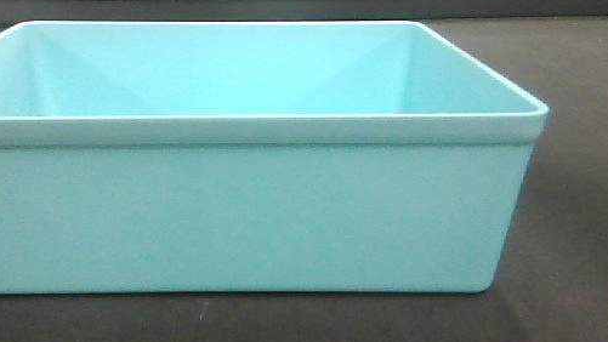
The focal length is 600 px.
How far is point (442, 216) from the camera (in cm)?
28.7
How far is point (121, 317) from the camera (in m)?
0.299
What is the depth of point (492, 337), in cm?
28.0
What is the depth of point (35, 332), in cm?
28.8
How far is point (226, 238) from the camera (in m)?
0.296
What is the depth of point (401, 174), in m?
0.278
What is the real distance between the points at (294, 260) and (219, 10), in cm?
81.5
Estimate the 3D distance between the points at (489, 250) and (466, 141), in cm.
6.3
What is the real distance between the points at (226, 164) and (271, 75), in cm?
23.1
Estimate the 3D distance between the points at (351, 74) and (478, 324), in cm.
25.6
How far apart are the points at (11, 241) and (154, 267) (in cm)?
7.2
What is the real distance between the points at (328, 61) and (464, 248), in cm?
23.7
